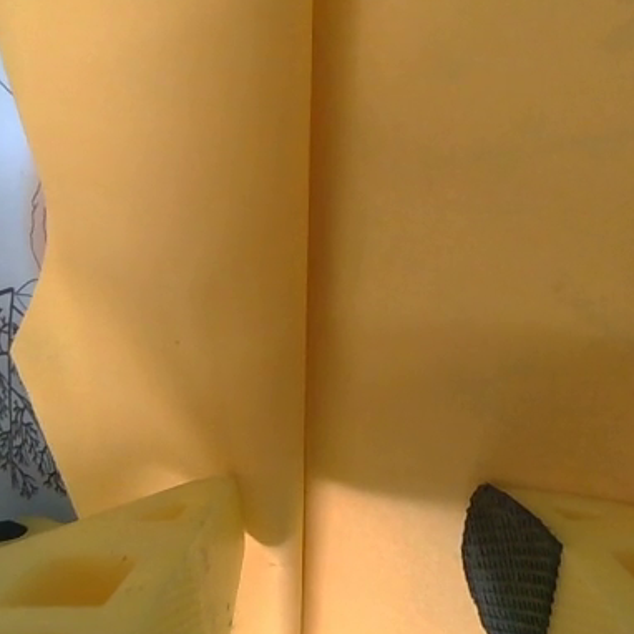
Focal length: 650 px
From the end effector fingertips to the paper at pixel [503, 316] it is 3.4cm.
